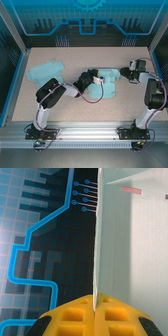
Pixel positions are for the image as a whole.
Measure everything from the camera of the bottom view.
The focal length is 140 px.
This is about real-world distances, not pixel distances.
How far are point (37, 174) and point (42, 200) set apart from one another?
0.314ft

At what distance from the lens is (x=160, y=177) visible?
12.9 cm

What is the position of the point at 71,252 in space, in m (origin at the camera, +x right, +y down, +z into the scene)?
(-0.042, 0.001, 0.459)

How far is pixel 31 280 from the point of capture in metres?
0.428

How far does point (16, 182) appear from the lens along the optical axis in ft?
1.515

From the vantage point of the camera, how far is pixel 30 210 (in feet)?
1.501

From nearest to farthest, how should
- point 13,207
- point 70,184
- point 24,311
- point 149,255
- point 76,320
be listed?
point 76,320 → point 149,255 → point 24,311 → point 13,207 → point 70,184

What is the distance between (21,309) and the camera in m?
0.412

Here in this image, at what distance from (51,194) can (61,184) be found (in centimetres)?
5.2

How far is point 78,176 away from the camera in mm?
503

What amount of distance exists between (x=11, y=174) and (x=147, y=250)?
1.702ft

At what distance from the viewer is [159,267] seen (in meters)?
0.120

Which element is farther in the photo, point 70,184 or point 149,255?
point 70,184

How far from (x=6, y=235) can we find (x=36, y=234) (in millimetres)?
88

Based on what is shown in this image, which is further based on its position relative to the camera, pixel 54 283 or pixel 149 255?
pixel 54 283

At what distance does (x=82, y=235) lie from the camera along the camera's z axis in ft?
1.554

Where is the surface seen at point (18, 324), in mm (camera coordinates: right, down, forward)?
(-190, 210, 406)
